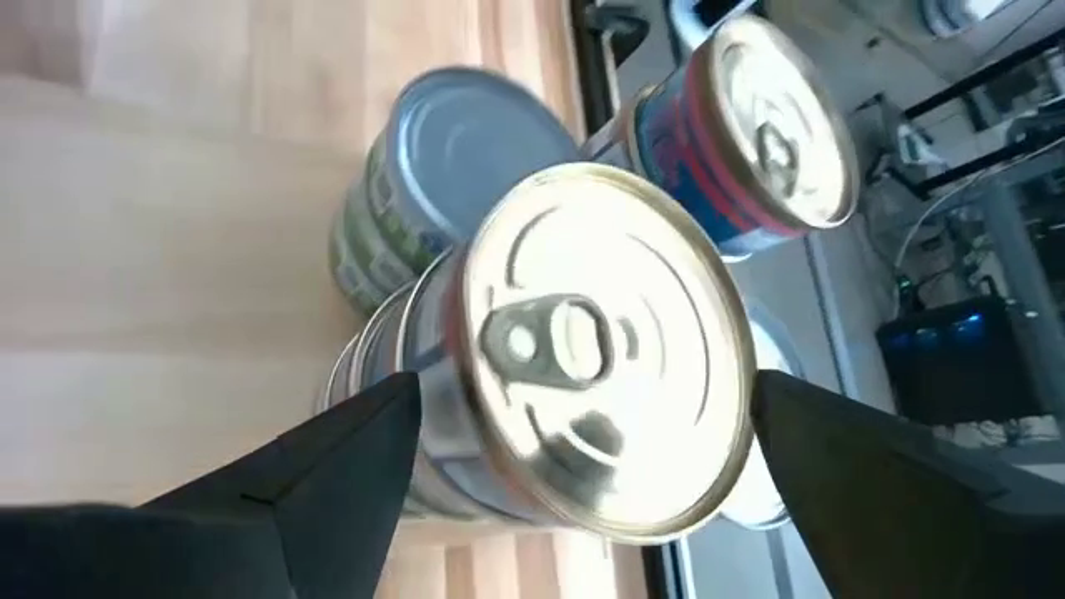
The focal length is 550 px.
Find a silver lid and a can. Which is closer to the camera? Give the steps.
Silver lid: pixel (608, 333), depth ~ 11.9 cm
Can: pixel (744, 143), depth ~ 18.3 cm
Depths: 11.9 < 18.3
Closer to the camera: silver lid
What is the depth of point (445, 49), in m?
0.40
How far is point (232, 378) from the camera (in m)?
0.22
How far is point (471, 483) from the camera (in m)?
0.12
